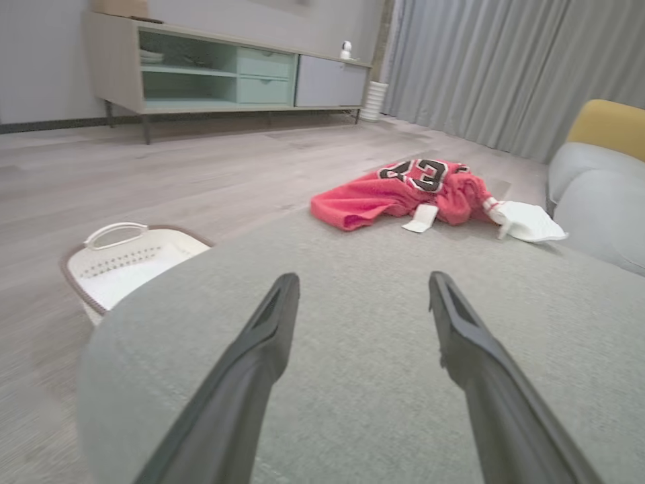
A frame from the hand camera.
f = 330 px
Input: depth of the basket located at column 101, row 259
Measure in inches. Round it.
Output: 29 in.
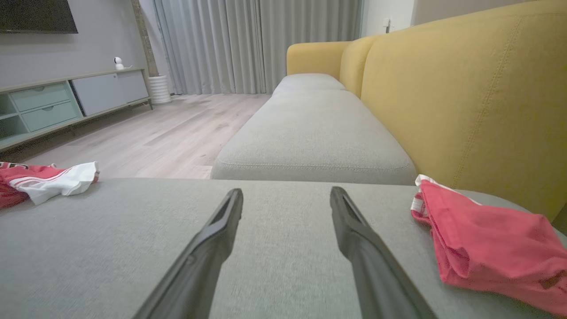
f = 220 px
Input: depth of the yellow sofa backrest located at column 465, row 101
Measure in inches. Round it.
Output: 17 in.
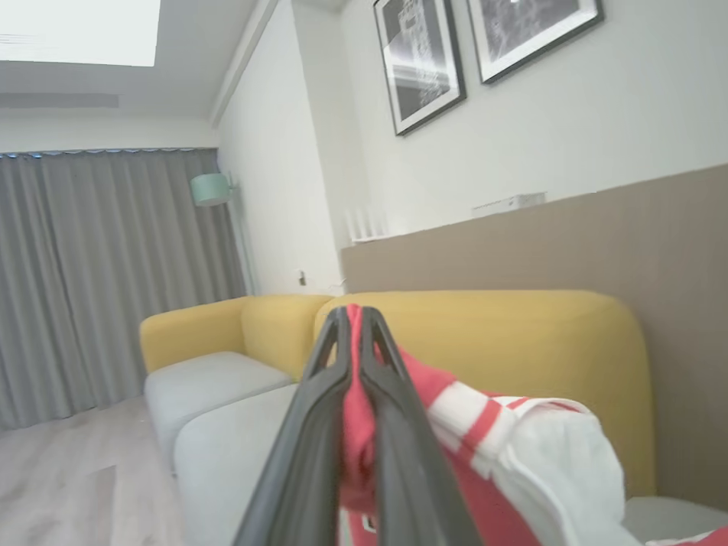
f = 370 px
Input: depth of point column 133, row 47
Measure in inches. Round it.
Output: 91 in.
